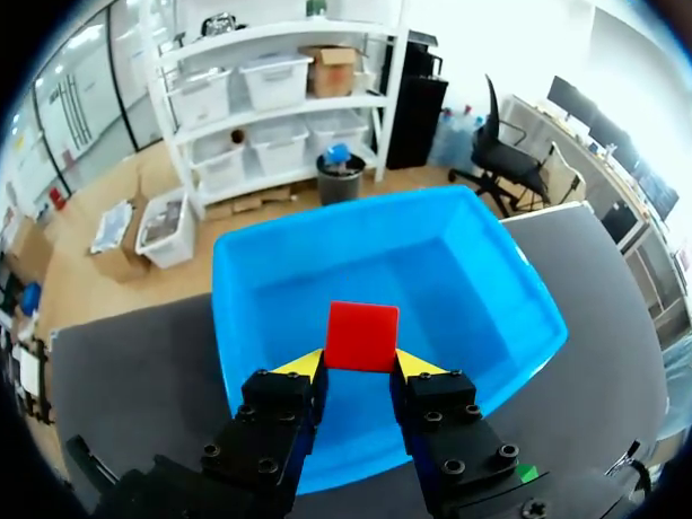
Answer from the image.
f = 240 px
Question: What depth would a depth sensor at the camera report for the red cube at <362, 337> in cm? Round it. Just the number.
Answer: 11

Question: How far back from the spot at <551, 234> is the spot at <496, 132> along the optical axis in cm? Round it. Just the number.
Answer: 69

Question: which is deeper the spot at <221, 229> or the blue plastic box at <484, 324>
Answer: spot at <221, 229>

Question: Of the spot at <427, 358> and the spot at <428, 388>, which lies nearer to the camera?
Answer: spot at <428, 388>

